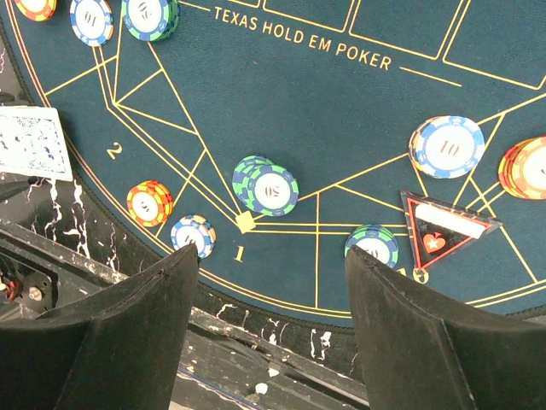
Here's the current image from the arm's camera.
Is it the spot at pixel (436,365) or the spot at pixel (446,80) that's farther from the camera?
Looks like the spot at pixel (446,80).
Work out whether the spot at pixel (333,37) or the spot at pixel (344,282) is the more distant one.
My answer is the spot at pixel (344,282).
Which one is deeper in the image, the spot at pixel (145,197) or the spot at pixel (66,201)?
The spot at pixel (66,201) is farther.
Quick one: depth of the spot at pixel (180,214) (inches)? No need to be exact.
About 12 inches from the camera.
